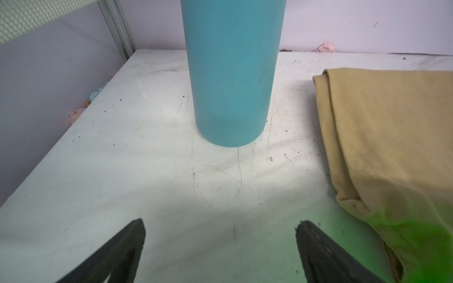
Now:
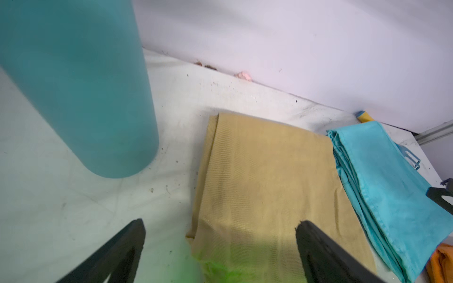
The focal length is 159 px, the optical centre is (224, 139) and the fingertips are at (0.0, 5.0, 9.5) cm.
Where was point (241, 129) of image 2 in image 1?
[360, 79]
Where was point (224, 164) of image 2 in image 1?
[357, 116]
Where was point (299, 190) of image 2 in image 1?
out of view
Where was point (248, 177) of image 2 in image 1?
[395, 129]
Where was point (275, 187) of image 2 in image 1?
[442, 139]
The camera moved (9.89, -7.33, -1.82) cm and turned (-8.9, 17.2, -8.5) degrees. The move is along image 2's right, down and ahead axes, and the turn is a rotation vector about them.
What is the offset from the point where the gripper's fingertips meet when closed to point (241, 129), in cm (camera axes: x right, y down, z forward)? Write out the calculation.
In image 1: (360, 79)
Lens distortion: small
Corrected for the turn = (360, 79) rotated by (8.9, -17.2, 8.5) degrees = (305, 79)
Shift in x = 305 - 241 = 64 px
Pixels from centre = 305 - 224 = 81 px
Depth = (focal length × move right - pixels from centre × move ahead) / shift = (159 × 9.89 - 81 × (-1.82)) / 64 = (1572.51 - (-147.42)) / 64 = 1719.93 / 64 = 26.9 cm
Right of the camera = (x - centre x) × depth / focal length = (241 - 224) × 26.9 / 159 = 2.9 cm
Down from the camera = (y - centre y) × depth / focal length = (129 - 139) × 26.9 / 159 = -1.7 cm
From the fingertips = (right, down, depth) - fingertips = (2.9, -1.7, 26.9) - (0.0, 5.0, 9.5) = (2.9, -6.7, 17.4) cm
Would the fingertips close on that exact spot? no
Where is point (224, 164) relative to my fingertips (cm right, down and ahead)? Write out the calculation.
In image 1: (357, 116)
Lens distortion: small
Corrected for the turn = (357, 116) rotated by (8.9, -17.2, 8.5) degrees = (296, 110)
Shift in x = 296 - 224 = 72 px
Pixels from centre = 296 - 224 = 72 px
Depth = (focal length × move right - pixels from centre × move ahead) / shift = (159 × 9.89 - 72 × (-1.82)) / 72 = (1572.51 - (-131.04)) / 72 = 1703.55 / 72 = 23.7 cm
Right of the camera ≈ 0.1 cm
Down from the camera ≈ 3.5 cm
From the fingertips = (right, down, depth) - fingertips = (0.1, 3.5, 23.7) - (0.0, 5.0, 9.5) = (0.1, -1.5, 14.2) cm
Would the fingertips close on that exact spot? no
